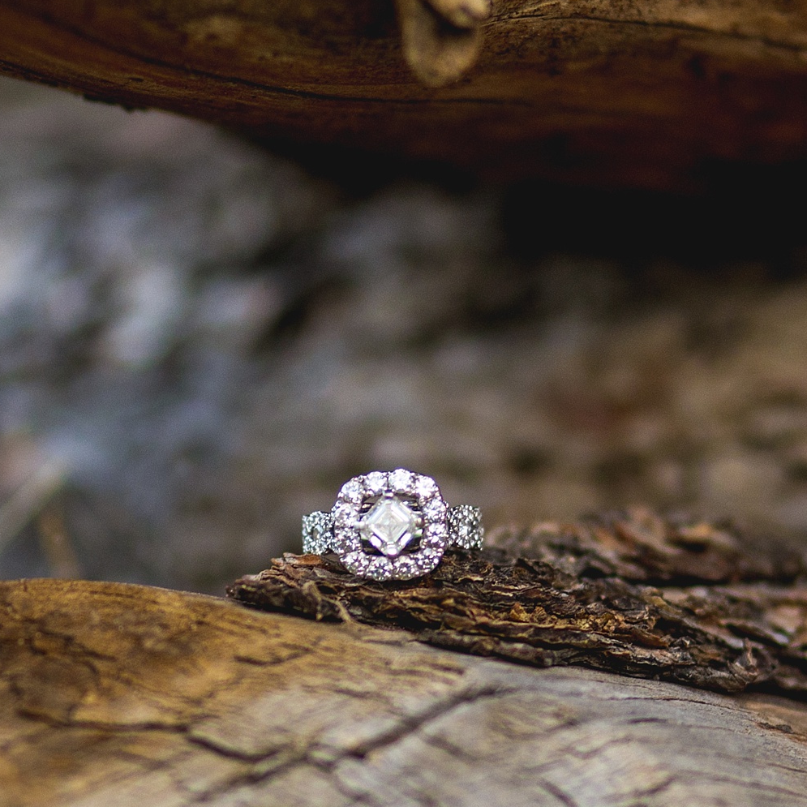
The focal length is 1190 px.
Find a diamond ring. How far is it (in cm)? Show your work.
Location: (392, 525)
Endpoints: (302, 527), (482, 525)
Size in the image = √((482 - 302)² + (527 - 525)²) = 180 px
Actual size ≈ 1.9 cm
Depth = focal length × actual size / size in the image = 1190 × 1.9 / 180 = 12.6 cm
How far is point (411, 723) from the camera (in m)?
0.102
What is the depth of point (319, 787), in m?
0.096
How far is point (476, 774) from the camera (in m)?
0.098
